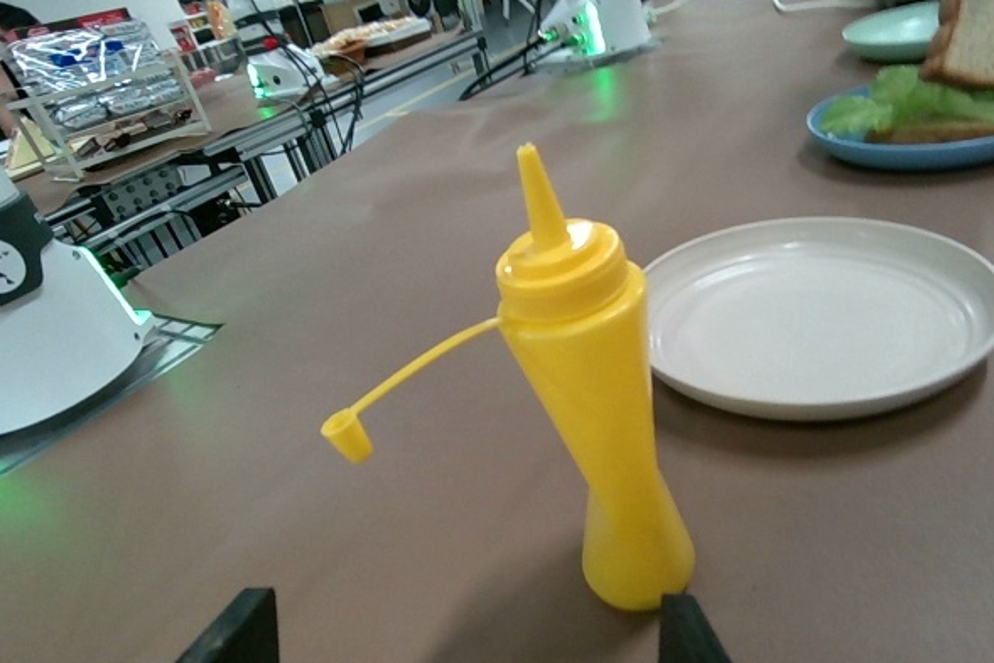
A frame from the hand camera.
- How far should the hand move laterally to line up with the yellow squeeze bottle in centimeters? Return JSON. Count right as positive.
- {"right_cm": 2.5}
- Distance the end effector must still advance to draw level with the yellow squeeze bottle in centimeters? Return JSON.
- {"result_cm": 1.8}
